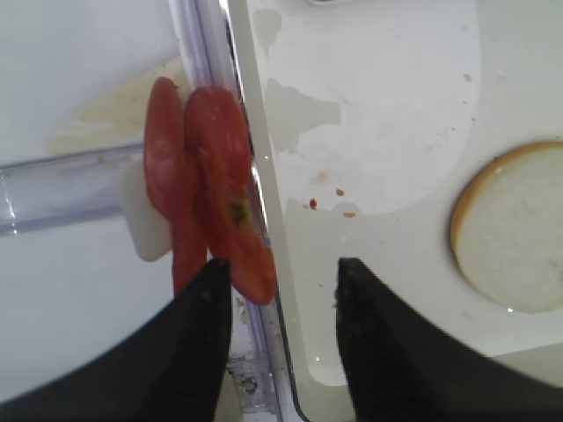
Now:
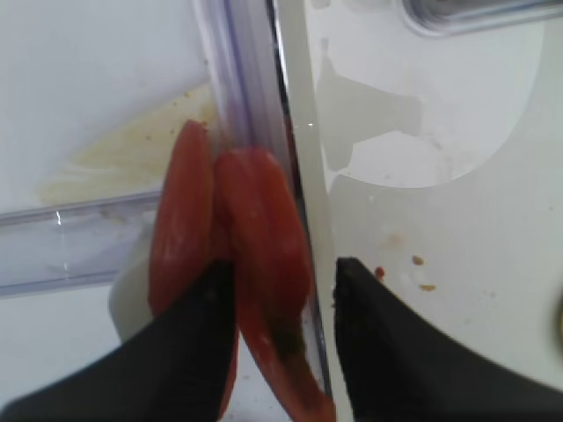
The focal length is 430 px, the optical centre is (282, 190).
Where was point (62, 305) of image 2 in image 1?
[61, 241]
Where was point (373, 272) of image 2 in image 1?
[308, 203]
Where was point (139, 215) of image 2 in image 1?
[127, 160]
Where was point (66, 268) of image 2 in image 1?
[66, 207]
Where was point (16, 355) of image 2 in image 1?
[19, 290]
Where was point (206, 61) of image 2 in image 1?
[177, 40]
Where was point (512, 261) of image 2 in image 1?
[408, 191]
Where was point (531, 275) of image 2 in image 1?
[424, 202]
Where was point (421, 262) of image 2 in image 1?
[343, 193]
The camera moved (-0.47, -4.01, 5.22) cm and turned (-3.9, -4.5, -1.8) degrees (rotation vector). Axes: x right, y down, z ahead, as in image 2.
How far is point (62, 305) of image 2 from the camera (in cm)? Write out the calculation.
Same point in image 1: (61, 241)
Lens distortion: small
With the camera's turn undone = (61, 241) rotated by (3.9, 4.5, 1.8) degrees = (102, 204)
Disparity in y = 204 - 305 = -101 px
Pixels from centre = 204 - 190 = 14 px
Depth = (focal length * move down - pixels from centre * move ahead) / disparity = (430 * (-4.01) - 14 * 5.22) / (-101) = (-1724.3 - 73.08) / (-101) = -1797.38 / (-101) = 17.8 cm
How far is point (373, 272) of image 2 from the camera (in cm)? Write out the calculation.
Same point in image 1: (308, 203)
Lens distortion: small
With the camera's turn undone = (308, 203) rotated by (3.9, 4.5, 1.8) degrees = (342, 175)
Disparity in y = 175 - 272 = -97 px
Pixels from centre = 175 - 190 = -15 px
Depth = (focal length * move down - pixels from centre * move ahead) / disparity = (430 * (-4.01) - (-15) * 5.22) / (-97) = (-1724.3 - (-78.3)) / (-97) = -1646 / (-97) = 17.0 cm
